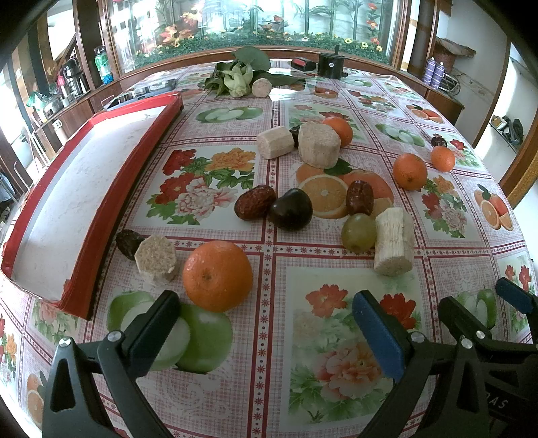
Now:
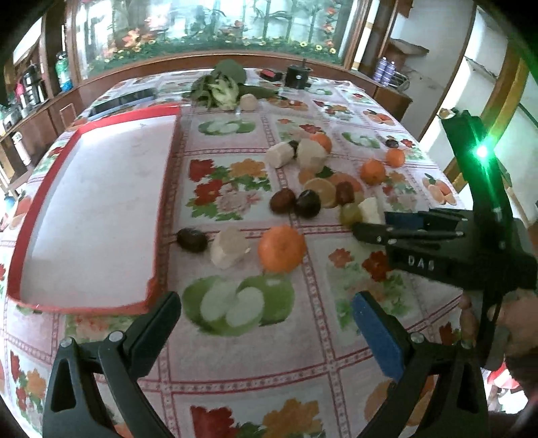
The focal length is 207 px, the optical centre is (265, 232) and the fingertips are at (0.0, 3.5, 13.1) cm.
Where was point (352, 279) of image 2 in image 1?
[336, 339]
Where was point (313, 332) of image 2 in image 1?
[242, 402]
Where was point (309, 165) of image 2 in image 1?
[312, 157]
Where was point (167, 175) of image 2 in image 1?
[128, 169]
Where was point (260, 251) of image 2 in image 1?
[184, 274]
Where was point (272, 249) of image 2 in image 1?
[192, 276]
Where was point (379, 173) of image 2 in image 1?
[417, 174]
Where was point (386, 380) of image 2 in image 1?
out of view
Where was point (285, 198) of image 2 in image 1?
[255, 200]
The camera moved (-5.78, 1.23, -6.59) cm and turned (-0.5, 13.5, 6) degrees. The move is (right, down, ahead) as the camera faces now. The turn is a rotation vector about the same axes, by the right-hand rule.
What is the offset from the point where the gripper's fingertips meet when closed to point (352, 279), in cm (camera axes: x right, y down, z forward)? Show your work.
Match in image 1: (336, 339)
Lens distortion: large, but it mostly cancels out here
With the camera's turn undone = (336, 339) rotated by (0.5, -13.5, -6) degrees = (294, 326)
Disparity in x = 294 - 352 = -58 px
Pixels from centre = 294 - 265 = 29 px
Depth = (focal length · move right - pixels from centre · move ahead) / disparity = (207 · (-5.78) - 29 · (-6.59)) / (-58) = (-1196.46 - (-191.11)) / (-58) = -1005.35 / (-58) = 17.3 cm
Right of the camera ≈ 8.0 cm
Down from the camera ≈ 4.4 cm
Offset = (right, down, depth) - fingertips = (8.0, 4.4, 17.3) - (0.0, 3.5, 13.1) = (8.0, 0.9, 4.2) cm
Would the fingertips close on that exact spot? no
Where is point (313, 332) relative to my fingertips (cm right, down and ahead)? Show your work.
Match in image 1: (242, 402)
Lens distortion: large, but it mostly cancels out here
With the camera's turn undone = (242, 402) rotated by (0.5, -13.5, -6) degrees = (210, 411)
Disparity in x = 210 - 313 = -103 px
Pixels from centre = 210 - 265 = -55 px
Depth = (focal length · move right - pixels from centre · move ahead) / disparity = (207 · (-5.78) - (-55) · (-6.59)) / (-103) = (-1196.46 - 362.45) / (-103) = -1558.91 / (-103) = 15.1 cm
Right of the camera ≈ 3.8 cm
Down from the camera ≈ 8.1 cm
Offset = (right, down, depth) - fingertips = (3.8, 8.1, 15.1) - (0.0, 3.5, 13.1) = (3.8, 4.6, 2.0) cm
Would the fingertips close on that exact spot? no
